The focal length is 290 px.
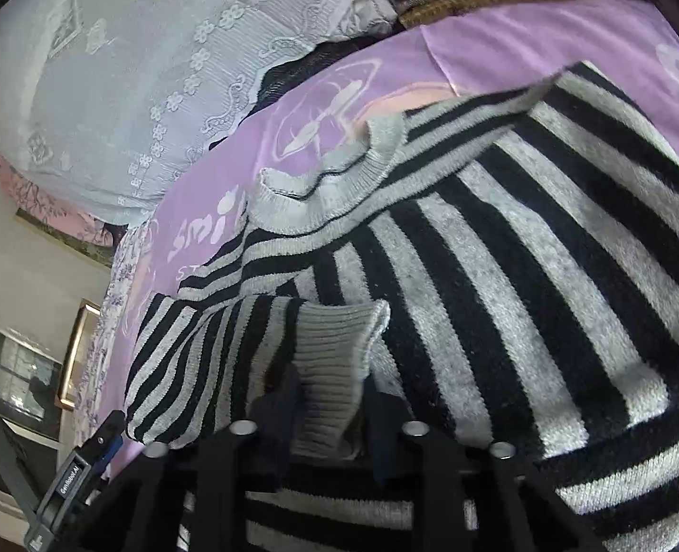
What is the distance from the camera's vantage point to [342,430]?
96 millimetres

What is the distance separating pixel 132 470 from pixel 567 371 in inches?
5.35

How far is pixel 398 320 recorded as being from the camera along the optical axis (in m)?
0.119

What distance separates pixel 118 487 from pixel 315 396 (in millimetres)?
79

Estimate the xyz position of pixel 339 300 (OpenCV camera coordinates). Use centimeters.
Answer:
(0.0, 1.2, 14.4)

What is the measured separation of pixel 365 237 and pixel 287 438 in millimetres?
109

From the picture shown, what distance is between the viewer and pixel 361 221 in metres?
0.177

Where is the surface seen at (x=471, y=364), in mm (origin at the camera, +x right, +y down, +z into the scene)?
(48, 31, 94)

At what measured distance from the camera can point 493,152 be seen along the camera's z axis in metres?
0.123

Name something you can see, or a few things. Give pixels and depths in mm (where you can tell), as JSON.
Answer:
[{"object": "ribbed grey collar", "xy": [328, 185], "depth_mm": 207}, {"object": "dark window", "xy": [9, 375]}, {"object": "folded-in sleeve", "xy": [195, 356], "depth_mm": 182}, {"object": "black-and-grey striped sweater", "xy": [541, 280], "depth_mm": 92}]

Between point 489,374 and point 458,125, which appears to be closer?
point 489,374

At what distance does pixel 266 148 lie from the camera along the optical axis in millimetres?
329

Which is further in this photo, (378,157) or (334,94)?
(334,94)

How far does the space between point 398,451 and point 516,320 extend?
63 millimetres

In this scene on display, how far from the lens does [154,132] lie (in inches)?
20.89

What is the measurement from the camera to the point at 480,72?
15.5cm

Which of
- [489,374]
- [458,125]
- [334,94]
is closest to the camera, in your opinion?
[489,374]

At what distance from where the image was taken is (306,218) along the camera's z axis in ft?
0.689
